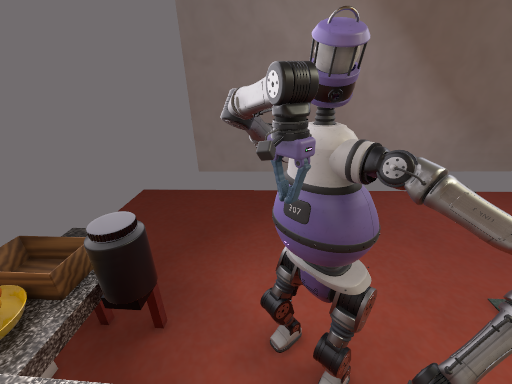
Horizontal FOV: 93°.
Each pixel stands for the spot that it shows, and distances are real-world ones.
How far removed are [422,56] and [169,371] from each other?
4.294 m

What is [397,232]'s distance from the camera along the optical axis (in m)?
2.420

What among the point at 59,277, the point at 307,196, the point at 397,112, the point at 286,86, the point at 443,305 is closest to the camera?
the point at 286,86

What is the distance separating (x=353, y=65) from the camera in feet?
2.184

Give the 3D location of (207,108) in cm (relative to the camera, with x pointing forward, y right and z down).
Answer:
(375.8, -74.5, -128.3)

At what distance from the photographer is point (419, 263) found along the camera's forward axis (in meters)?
2.017

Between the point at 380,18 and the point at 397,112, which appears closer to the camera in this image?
the point at 380,18

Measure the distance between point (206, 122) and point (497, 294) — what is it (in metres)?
3.735

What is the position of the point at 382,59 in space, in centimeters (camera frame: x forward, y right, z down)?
(328.9, 170.1, -178.2)

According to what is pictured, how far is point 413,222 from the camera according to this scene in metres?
2.572

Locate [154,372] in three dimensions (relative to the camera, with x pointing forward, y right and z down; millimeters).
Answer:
(1327, -551, 979)

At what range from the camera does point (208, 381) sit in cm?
127.9

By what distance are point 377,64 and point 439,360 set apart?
11.063 ft

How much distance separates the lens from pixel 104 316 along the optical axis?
1560 mm

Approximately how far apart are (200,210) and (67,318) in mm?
2125

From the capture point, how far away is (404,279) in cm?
186.6

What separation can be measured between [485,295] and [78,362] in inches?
104.03

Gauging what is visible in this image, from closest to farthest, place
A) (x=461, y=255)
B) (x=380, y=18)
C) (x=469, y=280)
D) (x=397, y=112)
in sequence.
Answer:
1. (x=469, y=280)
2. (x=461, y=255)
3. (x=380, y=18)
4. (x=397, y=112)

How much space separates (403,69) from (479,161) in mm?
1902

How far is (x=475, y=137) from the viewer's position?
3.601 m

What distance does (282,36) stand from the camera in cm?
327.7

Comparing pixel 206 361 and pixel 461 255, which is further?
pixel 461 255

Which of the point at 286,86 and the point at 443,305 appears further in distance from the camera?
the point at 443,305
